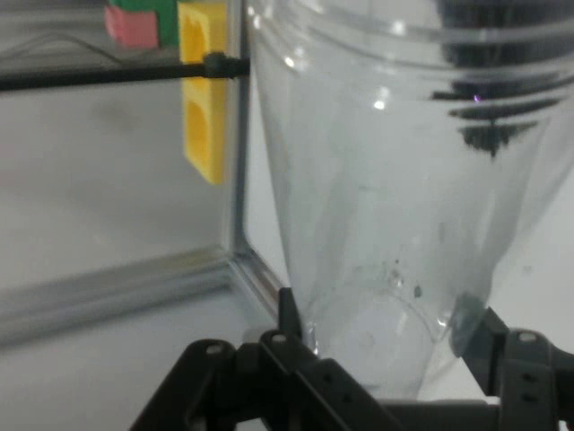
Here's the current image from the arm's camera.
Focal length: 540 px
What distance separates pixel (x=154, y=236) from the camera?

46.3 in

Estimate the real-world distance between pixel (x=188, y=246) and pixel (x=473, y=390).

31.5 in

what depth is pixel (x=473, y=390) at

17.7 in

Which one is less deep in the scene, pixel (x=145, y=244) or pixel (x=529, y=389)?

pixel (x=529, y=389)

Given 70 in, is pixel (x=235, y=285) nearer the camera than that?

yes

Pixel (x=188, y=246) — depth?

45.6 in

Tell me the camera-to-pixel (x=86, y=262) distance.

42.7 in

